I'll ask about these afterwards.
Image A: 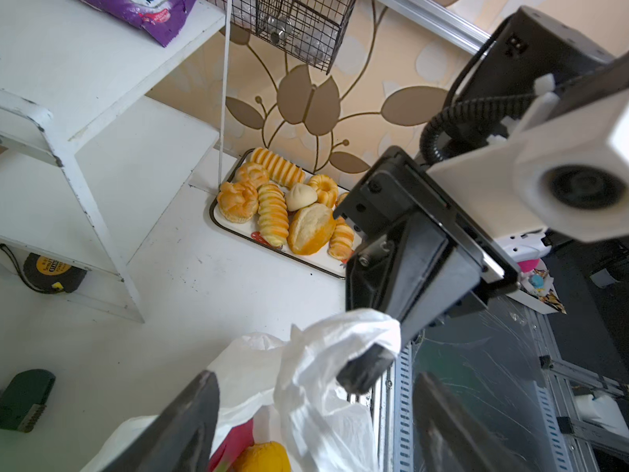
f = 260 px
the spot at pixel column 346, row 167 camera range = 71.0 cm.
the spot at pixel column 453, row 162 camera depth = 12.7 cm.
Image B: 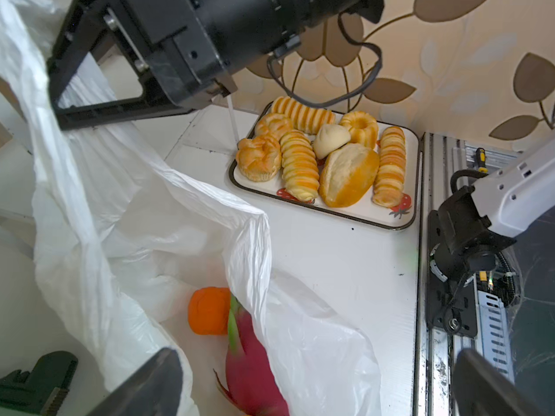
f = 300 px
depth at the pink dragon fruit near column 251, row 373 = 32.3 cm.
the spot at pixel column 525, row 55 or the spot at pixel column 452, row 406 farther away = The spot at pixel column 525, row 55.
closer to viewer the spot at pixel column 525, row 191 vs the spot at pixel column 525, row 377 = The spot at pixel column 525, row 191.
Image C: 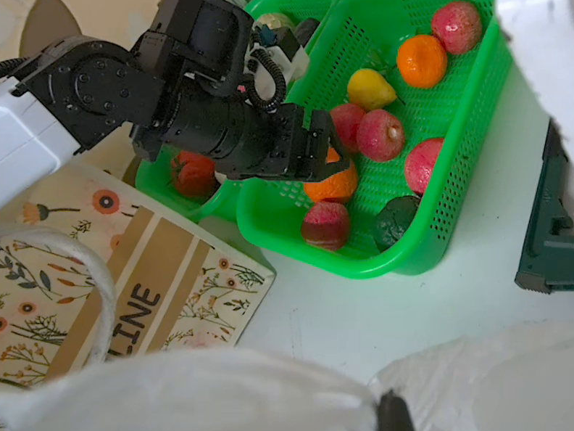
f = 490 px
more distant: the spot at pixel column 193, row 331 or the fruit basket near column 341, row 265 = The spot at pixel column 193, row 331.
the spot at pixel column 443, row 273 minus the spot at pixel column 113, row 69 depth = 10.5 cm.
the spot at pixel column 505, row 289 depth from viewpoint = 41.2 cm.
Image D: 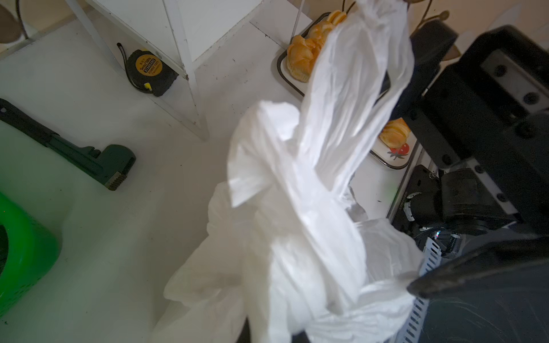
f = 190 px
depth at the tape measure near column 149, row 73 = 32.8 cm.
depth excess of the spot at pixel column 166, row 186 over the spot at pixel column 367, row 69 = 23.4 cm.
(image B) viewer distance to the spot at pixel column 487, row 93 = 52.6 cm.
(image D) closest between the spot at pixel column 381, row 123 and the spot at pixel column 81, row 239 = The spot at pixel column 381, row 123.
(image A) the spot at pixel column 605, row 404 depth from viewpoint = 64.6 cm.
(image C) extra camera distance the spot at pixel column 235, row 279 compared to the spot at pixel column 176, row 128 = 24.3 cm.
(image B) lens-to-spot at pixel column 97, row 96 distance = 17.6 cm.
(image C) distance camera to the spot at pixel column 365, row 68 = 63.7 cm.
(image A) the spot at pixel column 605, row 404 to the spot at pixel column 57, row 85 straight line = 113.6 cm.
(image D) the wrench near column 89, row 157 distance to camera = 28.7 cm.
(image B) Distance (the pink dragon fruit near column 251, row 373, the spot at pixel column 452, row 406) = 26.0 cm.
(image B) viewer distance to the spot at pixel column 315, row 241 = 49.4 cm.
